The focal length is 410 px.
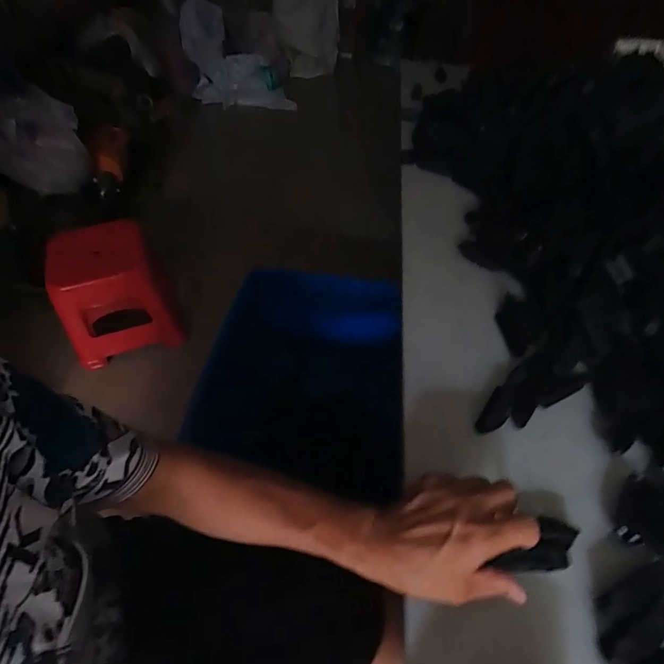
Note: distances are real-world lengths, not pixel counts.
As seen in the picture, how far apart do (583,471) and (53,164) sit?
166.4cm

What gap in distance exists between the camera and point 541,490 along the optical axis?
388mm

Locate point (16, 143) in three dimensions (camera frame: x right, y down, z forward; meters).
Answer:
(-0.961, -0.573, 1.242)

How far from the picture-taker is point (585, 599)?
33.7 centimetres

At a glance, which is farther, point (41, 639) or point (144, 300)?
point (144, 300)

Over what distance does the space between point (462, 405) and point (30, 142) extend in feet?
5.084

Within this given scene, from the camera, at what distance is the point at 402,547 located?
0.988 ft

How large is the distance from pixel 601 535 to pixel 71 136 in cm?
174.2

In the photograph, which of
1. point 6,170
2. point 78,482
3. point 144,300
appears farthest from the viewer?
point 6,170

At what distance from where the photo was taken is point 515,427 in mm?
434

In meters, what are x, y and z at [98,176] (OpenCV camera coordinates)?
(-0.892, -0.595, 1.556)

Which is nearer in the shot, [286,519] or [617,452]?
[286,519]

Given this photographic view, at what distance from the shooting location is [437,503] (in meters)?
0.310

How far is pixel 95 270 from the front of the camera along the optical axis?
103.3 cm

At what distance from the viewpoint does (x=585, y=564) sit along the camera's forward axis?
352 millimetres

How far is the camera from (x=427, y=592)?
29.5 cm

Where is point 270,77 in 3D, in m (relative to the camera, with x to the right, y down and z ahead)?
(-0.351, -1.457, 2.334)

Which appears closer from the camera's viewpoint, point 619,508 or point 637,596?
point 637,596

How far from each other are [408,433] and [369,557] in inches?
5.66

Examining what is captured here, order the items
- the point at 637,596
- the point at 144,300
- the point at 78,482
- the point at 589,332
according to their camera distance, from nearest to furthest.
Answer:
1. the point at 78,482
2. the point at 637,596
3. the point at 589,332
4. the point at 144,300

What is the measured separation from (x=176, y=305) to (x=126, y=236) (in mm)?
253

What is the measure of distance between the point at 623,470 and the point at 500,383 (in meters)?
0.136

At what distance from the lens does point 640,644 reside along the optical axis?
0.983 ft
